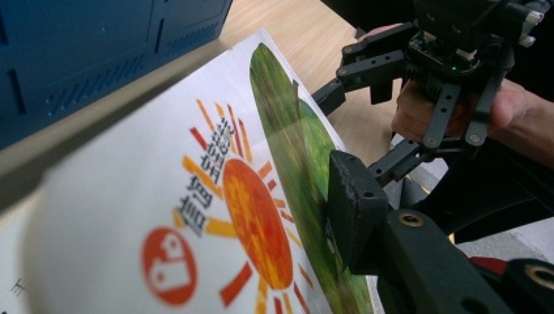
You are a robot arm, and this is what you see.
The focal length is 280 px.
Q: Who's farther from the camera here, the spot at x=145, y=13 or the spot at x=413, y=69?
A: the spot at x=413, y=69
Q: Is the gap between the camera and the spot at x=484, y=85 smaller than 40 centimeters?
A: yes
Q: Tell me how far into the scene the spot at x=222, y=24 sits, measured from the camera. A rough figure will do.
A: 23 centimeters
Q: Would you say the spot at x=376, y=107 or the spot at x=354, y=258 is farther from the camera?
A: the spot at x=376, y=107
